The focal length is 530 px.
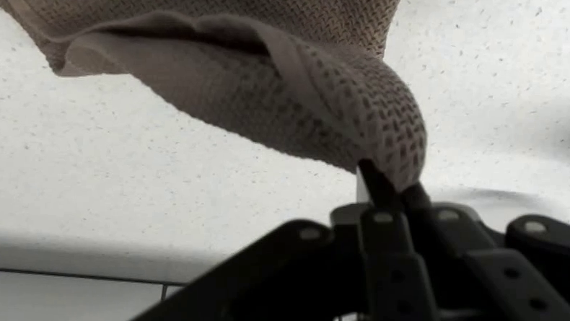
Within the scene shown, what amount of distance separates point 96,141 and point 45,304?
0.258 metres

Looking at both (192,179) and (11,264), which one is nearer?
(192,179)

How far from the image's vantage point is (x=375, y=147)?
15.3 centimetres

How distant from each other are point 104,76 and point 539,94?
0.294 meters

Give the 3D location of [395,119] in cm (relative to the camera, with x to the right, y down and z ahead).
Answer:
(3.2, -1.2, 15.4)

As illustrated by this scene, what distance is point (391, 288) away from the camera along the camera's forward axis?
9.2cm

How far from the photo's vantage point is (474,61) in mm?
335

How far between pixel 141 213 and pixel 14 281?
0.196 metres

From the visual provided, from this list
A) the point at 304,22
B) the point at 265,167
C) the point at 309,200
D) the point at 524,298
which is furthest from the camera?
the point at 309,200

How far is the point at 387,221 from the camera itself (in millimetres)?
123

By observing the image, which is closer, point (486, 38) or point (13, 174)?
point (486, 38)

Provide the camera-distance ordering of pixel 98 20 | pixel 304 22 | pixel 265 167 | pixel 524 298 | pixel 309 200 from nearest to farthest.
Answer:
pixel 524 298 → pixel 304 22 → pixel 98 20 → pixel 265 167 → pixel 309 200

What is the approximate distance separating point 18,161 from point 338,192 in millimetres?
262

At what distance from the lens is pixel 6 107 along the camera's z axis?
0.370 meters

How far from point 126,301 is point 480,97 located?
0.428 meters

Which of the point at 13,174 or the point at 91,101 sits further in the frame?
the point at 13,174

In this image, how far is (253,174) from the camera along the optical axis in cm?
43.7

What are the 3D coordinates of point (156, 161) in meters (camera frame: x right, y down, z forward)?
(-0.102, 0.001, 0.422)

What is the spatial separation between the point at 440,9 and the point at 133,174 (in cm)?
27.3

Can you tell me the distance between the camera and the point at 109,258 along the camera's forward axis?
0.557m

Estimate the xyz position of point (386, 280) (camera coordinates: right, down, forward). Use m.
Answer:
(0.018, 0.021, 0.094)

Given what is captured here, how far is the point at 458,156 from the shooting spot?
1.369 feet

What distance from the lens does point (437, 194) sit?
459 mm
